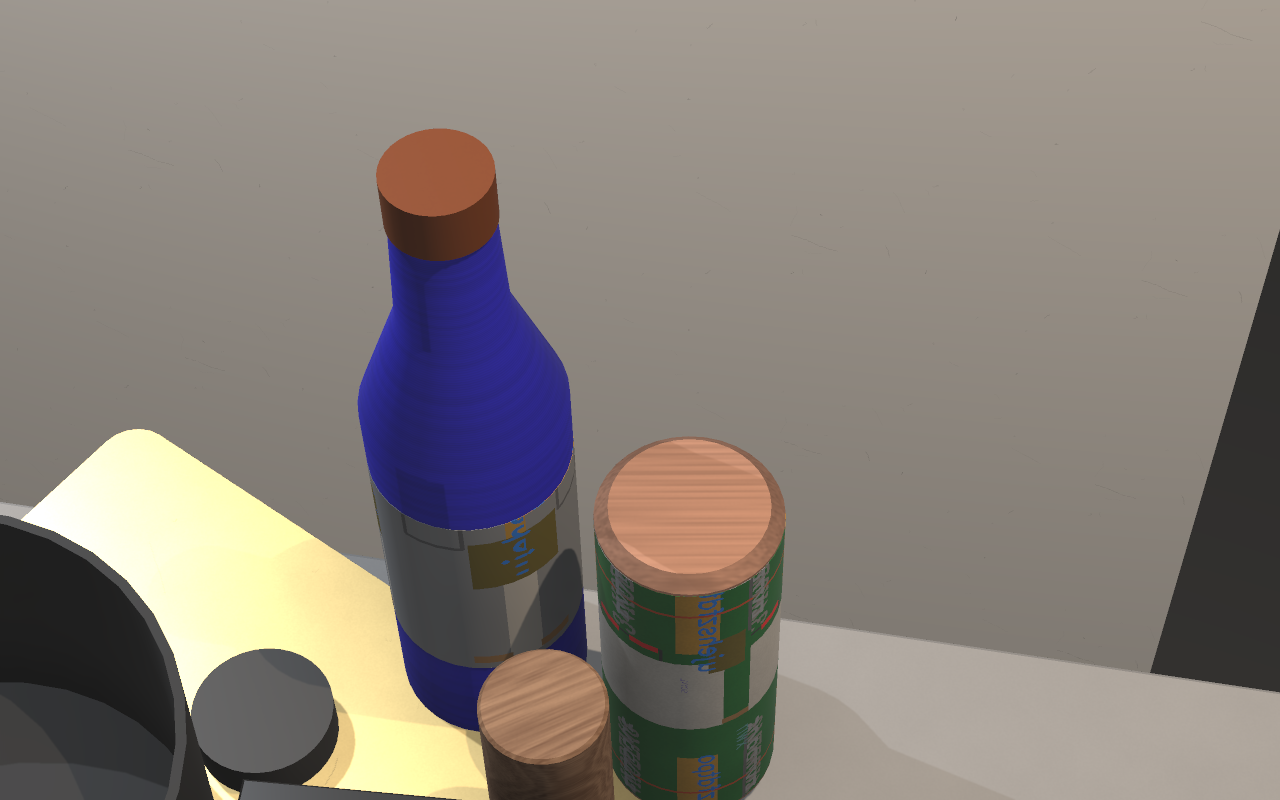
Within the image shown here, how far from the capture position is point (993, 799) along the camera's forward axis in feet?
2.466

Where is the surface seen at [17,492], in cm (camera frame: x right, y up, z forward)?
(-37.3, -5.5, 144.1)

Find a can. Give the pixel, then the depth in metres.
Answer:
(690, 617), 0.654 metres

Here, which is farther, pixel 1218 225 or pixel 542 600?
pixel 1218 225

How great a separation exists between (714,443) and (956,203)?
0.448 m

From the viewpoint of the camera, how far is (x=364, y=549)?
4.655ft

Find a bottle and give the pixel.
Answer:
(466, 437)

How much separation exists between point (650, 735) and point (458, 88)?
0.457 meters

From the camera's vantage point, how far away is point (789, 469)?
1276 mm

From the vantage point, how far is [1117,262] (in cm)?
110.0

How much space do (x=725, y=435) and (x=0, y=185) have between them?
0.392 m

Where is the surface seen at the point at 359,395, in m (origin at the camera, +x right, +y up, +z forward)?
(-0.079, 0.001, 0.676)

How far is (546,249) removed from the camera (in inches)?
46.03

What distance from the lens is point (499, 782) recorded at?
682mm

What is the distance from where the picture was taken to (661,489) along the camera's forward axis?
2.171 ft

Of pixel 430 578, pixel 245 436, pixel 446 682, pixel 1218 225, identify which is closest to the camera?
pixel 430 578

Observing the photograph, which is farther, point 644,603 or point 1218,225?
point 1218,225

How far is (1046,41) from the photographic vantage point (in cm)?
100.2

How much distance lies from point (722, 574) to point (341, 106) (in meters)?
0.528
